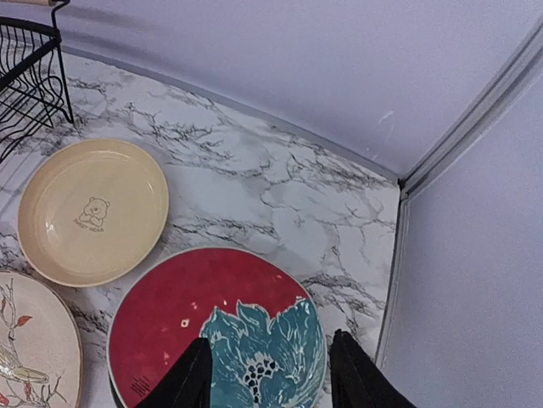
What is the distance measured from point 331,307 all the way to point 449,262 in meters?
0.163

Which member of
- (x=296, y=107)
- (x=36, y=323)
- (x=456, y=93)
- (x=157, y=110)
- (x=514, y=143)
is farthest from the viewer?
(x=296, y=107)

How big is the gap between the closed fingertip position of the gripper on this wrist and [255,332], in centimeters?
20.1

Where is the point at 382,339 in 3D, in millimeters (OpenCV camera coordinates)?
(153, 179, 332)

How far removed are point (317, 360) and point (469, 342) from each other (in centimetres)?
16.0

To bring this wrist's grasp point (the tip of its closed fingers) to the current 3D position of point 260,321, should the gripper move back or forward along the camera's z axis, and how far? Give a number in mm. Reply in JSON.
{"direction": "forward", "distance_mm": 189}

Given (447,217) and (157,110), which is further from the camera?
(157,110)

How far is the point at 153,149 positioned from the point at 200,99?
0.130 m

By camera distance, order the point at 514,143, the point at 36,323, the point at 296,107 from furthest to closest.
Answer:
the point at 296,107 → the point at 514,143 → the point at 36,323

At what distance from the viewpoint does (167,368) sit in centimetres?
24.1

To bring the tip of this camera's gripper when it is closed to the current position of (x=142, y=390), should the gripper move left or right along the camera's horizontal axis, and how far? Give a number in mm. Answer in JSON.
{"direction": "left", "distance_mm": 118}

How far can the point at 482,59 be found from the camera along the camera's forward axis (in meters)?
0.283

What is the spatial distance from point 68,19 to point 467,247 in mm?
794

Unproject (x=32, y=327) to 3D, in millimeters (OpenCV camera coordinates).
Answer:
(-251, 136, 226)

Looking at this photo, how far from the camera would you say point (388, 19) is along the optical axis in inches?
11.89

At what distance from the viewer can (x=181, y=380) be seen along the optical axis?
0.212 feet

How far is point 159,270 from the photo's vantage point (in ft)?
0.887

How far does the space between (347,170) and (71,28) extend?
619 millimetres

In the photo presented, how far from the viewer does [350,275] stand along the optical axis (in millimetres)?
361

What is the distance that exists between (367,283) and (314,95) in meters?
0.290

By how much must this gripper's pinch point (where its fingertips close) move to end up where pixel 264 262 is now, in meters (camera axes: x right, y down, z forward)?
(-0.003, 0.011, 0.206)

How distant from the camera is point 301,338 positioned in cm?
27.8

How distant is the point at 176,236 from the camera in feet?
1.094

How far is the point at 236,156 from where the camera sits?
0.415 metres

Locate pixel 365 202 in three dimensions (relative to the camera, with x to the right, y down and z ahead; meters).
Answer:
(0.153, 0.001, 0.428)

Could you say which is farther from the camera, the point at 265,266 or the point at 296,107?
the point at 296,107

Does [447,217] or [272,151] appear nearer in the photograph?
[447,217]
